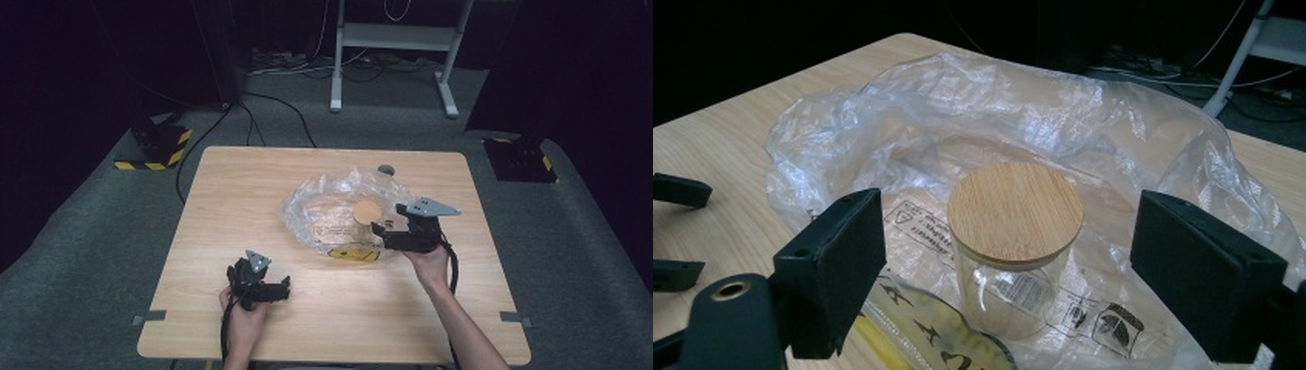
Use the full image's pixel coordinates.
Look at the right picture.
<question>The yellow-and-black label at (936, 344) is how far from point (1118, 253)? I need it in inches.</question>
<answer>Roughly 5.3 inches in a straight line.</answer>
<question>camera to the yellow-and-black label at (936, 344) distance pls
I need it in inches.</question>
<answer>Its depth is about 6.6 inches.</answer>
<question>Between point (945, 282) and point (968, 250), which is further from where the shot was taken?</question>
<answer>I'd go with point (945, 282).</answer>
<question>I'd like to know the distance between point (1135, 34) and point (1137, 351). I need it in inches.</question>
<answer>The distance is about 81.1 inches.</answer>
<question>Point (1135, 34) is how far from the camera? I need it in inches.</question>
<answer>I'd say 73.0 inches.</answer>
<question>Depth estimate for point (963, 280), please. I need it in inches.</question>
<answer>Roughly 7.1 inches.</answer>
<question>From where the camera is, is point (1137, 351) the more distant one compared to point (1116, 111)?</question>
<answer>No</answer>
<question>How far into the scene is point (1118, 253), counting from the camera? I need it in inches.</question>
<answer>8.9 inches from the camera.</answer>
